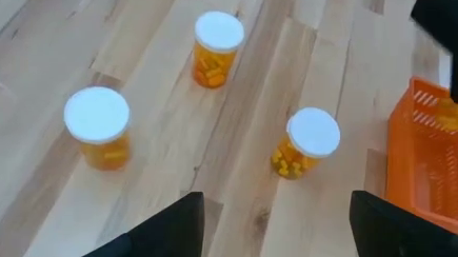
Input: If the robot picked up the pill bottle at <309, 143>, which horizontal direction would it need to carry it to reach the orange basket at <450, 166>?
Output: right
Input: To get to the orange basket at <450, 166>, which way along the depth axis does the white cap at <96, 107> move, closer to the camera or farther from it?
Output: farther
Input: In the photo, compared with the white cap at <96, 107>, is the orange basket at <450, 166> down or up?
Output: down
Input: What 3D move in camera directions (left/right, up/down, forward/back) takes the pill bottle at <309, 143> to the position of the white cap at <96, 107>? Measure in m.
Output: left 0.160 m, then up 0.026 m, then back 0.032 m
